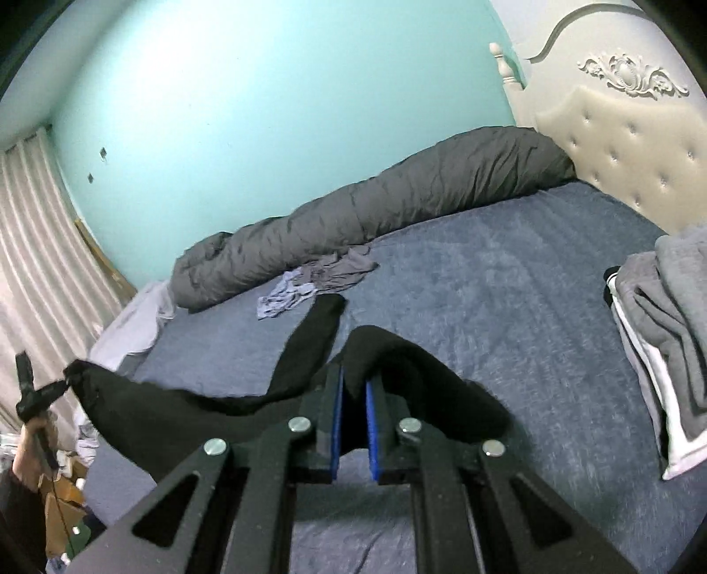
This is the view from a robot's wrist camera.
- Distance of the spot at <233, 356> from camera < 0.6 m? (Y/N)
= N.
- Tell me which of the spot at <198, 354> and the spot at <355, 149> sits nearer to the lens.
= spot at <198, 354>
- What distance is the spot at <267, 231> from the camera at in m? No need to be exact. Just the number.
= 1.11
